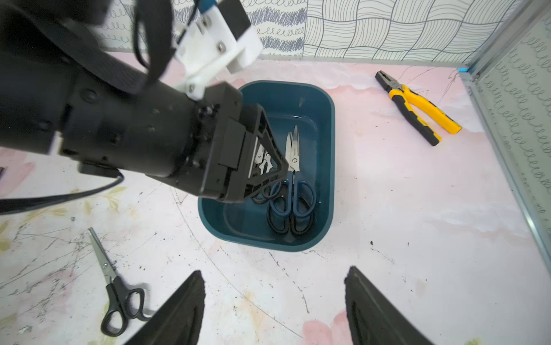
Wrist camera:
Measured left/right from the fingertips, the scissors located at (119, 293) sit 198 mm to the left.
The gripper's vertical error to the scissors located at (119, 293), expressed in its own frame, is 156 mm down.
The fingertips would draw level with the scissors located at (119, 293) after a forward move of 90 mm.
